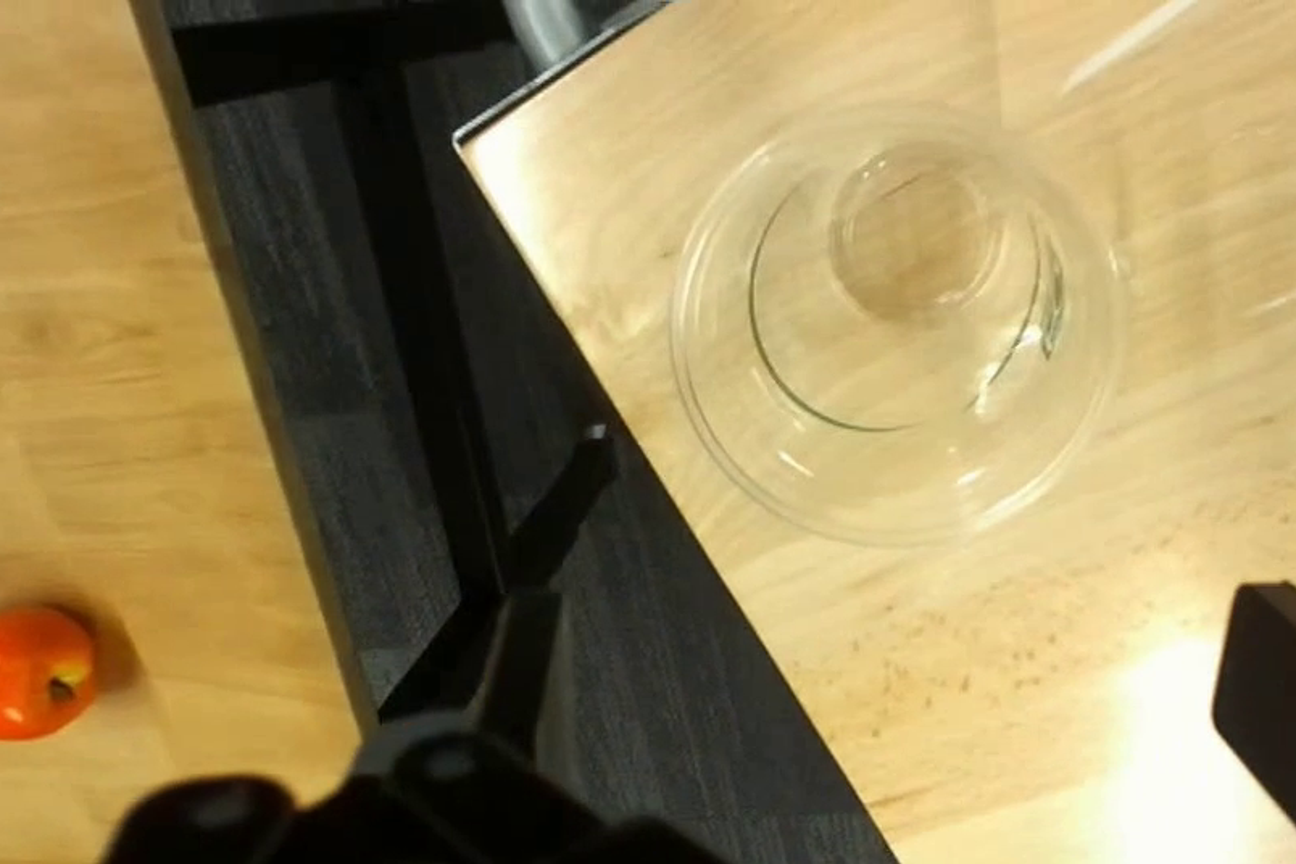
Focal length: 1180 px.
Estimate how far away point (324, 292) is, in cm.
136.7
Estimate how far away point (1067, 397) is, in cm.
35.8
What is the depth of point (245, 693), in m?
0.69
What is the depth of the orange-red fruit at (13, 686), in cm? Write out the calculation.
Actual size ≈ 7.6 cm
Endpoints: (13, 605), (13, 742)
Size in the image = 742 − 605 = 137 px
Distance = focal length × actual size / size in the image = 1180 × 7.6 / 137 = 65.5 cm
